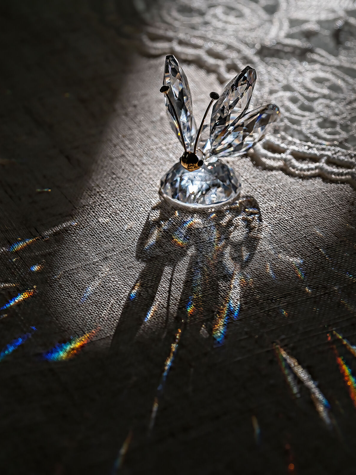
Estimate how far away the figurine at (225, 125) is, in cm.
67.2
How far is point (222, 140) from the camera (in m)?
0.655
